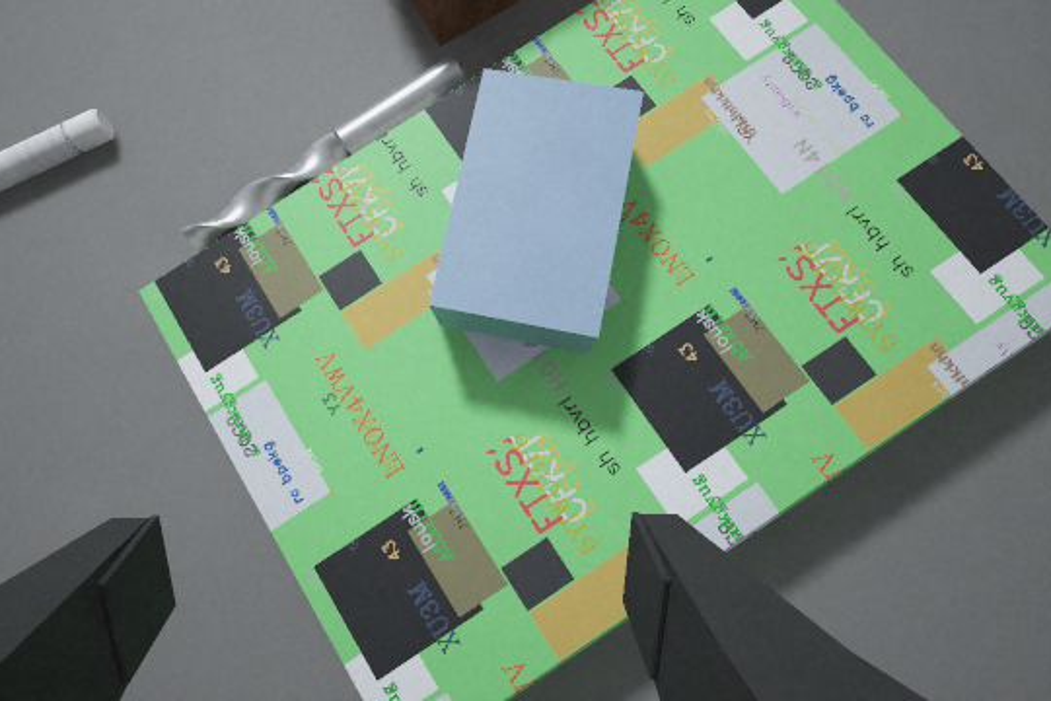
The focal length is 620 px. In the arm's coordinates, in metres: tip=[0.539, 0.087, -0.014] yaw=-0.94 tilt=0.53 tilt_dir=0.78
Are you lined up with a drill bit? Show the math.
Drill bit: at (333, 148)
Where the gripper would land: (441, 526)
Offset right in the image ≈ -0.036 m
Offset up in the image ≈ 0.114 m
Image right, in the arm's axes = (cos(yaw), sin(yaw)) = (cos(-0.94), sin(-0.94)) = (0.590, -0.808)
Image up, in the arm's axes = (-sin(yaw), cos(yaw)) = (0.808, 0.590)
Move = offset right × image right + offset up × image up = -0.036 × (0.590, -0.808) + 0.114 × (0.808, 0.590) = (0.071, 0.096) m
New position = tip + move = (0.539, 0.087) + (0.071, 0.096) = (0.610, 0.183) m
Distance to move = √(0.071² + 0.096²) = 0.119 m
Lined up (within 0.02 m)? 0.119 ≥ 0.02, so no
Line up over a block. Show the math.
Block: at (538, 211)
Where the gripper would land: (441, 526)
Offset right in the image ≈ 0.026 m
Offset up in the image ≈ 0.075 m
Image right, in the arm's axes = (cos(yaw), sin(yaw)) = (cos(-0.94), sin(-0.94)) = (0.590, -0.808)
Image up, in the arm's axes = (-sin(yaw), cos(yaw)) = (0.808, 0.590)
Move = offset right × image right + offset up × image up = 0.026 × (0.590, -0.808) + 0.075 × (0.808, 0.590) = (0.076, 0.023) m
New position = tip + move = (0.539, 0.087) + (0.076, 0.023) = (0.615, 0.110) m
Distance to move = √(0.076² + 0.023²) = 0.079 m
Lined up before moving (within 0.02 m)? 0.079 ≥ 0.02, so no
